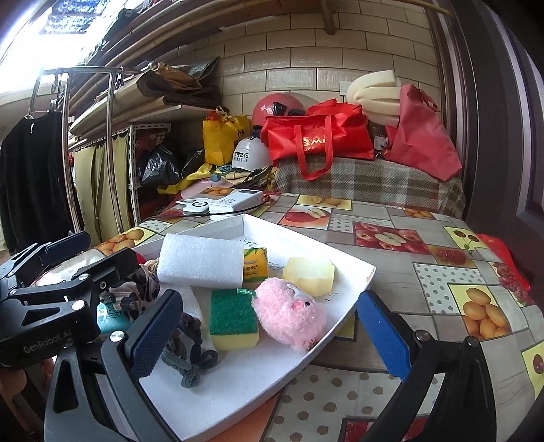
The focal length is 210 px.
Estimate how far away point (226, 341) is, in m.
0.16
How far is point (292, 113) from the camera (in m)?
0.77
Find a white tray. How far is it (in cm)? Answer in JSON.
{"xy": [354, 272], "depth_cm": 23.2}
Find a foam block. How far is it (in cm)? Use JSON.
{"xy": [201, 260], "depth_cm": 20.1}
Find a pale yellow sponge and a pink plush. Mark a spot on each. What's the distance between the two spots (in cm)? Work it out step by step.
Pale yellow sponge: at (309, 275), depth ≈ 23.3 cm
Pink plush: at (289, 315), depth ≈ 15.3 cm
Offset across the image ≈ 3.4 cm
Depth offset = 23.3 - 15.3 = 8.0 cm
Straight-line distance = √(offset across the image² + depth offset²) = √(3.4² + 8.0²) = 8.7 cm
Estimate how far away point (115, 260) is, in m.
0.11
